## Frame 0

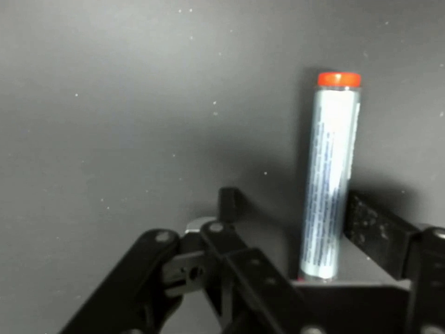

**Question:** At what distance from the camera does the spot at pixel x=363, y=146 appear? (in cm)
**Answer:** 15.6 centimeters

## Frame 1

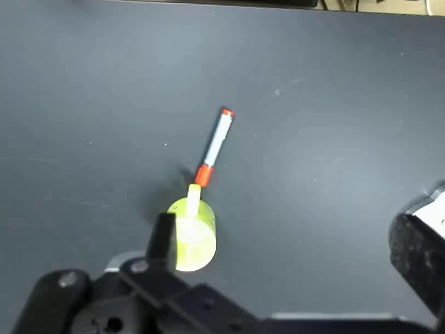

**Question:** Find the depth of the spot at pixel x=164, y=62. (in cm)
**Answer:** 61.3 centimeters

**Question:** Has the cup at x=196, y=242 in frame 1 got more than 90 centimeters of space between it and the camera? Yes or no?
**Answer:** no

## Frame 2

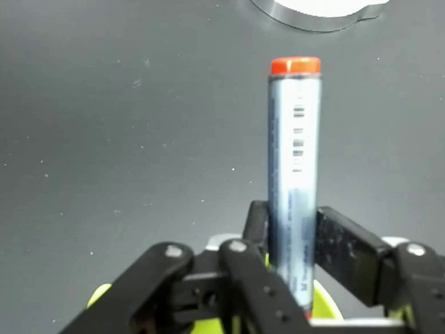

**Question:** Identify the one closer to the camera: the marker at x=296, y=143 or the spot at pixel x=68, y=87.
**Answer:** the marker at x=296, y=143

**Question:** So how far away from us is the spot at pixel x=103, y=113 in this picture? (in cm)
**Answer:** 34.3 centimeters

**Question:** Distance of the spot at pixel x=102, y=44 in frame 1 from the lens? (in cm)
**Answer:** 60.4 centimeters

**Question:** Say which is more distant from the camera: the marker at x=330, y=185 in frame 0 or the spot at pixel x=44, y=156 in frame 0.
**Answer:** the spot at pixel x=44, y=156 in frame 0

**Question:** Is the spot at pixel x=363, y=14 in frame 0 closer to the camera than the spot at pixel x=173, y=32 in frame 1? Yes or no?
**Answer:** yes

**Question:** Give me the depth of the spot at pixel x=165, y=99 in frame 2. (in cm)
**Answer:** 36.3 centimeters

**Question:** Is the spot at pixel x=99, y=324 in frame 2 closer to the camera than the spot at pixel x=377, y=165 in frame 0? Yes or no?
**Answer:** yes

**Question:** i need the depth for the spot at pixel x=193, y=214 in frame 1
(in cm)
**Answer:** 58.7 centimeters

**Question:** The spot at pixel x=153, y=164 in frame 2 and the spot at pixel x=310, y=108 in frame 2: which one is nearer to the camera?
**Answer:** the spot at pixel x=310, y=108 in frame 2

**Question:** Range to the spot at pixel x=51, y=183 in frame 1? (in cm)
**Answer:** 65.8 centimeters

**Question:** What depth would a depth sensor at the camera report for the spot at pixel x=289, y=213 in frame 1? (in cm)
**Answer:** 68.0 centimeters

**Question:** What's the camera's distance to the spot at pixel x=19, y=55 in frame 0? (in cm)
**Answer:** 16.8 centimeters

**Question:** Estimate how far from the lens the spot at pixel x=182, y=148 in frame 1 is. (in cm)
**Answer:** 64.7 centimeters

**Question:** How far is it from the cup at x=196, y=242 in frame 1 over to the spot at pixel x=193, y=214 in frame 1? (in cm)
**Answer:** 4.2 centimeters

